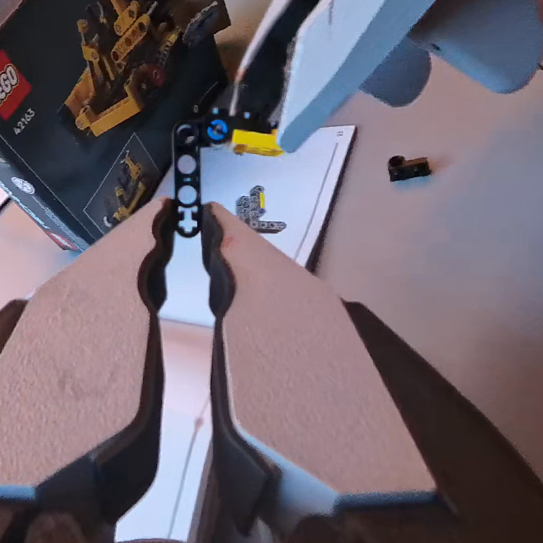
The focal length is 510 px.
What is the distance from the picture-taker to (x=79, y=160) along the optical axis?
0.739 feet

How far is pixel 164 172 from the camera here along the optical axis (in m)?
0.284

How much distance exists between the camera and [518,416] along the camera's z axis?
169 millimetres

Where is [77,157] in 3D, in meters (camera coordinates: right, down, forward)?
(-0.093, -0.054, 0.224)

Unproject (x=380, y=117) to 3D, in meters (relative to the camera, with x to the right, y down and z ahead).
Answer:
(0.049, -0.077, 0.260)

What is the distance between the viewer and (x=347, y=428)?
76 millimetres

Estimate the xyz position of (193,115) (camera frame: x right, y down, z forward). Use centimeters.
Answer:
(-5.0, -9.5, 29.9)

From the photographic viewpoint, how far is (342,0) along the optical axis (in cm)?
11.6

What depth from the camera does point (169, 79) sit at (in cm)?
27.2

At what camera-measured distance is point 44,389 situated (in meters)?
0.073

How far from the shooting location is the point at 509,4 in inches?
5.33

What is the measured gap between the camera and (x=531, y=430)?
16.6 cm
